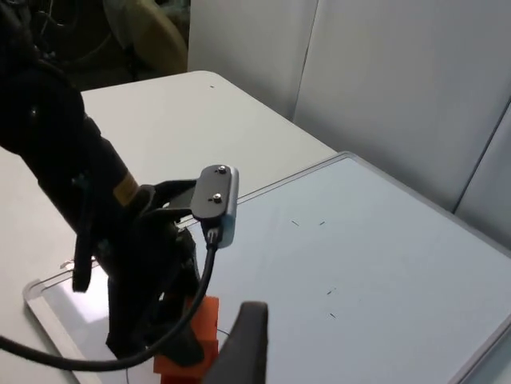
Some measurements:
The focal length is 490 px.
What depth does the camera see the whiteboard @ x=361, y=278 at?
0.639 m
